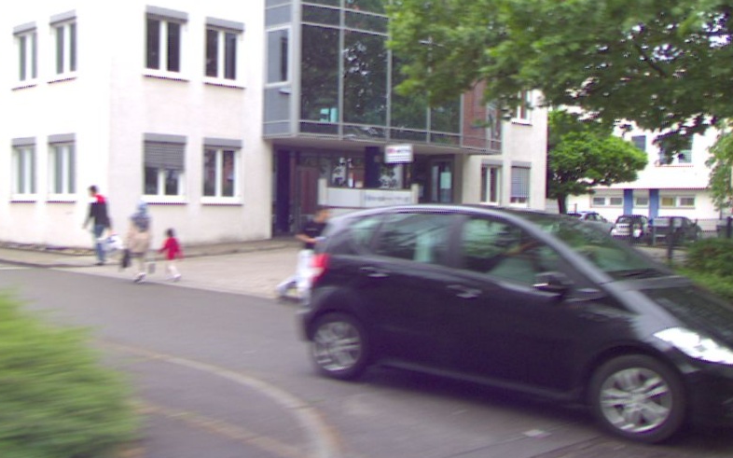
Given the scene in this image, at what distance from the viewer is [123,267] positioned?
17.6m

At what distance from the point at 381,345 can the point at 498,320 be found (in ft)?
3.51

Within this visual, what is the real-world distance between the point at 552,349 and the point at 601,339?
0.35 m

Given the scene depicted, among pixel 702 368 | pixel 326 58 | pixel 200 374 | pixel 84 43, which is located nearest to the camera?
pixel 702 368

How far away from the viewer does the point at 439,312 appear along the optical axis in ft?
25.3

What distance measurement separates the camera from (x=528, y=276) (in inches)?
329

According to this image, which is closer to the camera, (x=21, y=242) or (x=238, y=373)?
(x=238, y=373)

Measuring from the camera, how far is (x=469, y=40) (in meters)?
20.2

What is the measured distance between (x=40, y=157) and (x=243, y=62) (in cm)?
643

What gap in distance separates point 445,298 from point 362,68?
3853 cm

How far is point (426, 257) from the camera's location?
7900 mm

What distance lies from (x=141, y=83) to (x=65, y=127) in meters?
2.57

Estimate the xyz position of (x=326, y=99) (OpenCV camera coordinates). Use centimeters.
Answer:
(-148, -449, 3359)

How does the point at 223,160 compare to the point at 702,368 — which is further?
the point at 223,160

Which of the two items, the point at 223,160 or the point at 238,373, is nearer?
the point at 238,373

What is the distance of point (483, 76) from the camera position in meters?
22.0

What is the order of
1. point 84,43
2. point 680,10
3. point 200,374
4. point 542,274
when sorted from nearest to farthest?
1. point 542,274
2. point 200,374
3. point 680,10
4. point 84,43

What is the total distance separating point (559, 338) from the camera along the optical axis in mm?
7106

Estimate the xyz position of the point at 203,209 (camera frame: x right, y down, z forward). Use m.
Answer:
(-4.57, -0.53, 25.68)

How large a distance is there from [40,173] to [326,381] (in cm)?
1953

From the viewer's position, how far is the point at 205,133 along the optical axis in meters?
25.6

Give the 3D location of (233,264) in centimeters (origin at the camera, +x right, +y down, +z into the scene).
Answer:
(-303, 78, 2081)

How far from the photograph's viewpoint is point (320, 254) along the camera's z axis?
869 centimetres
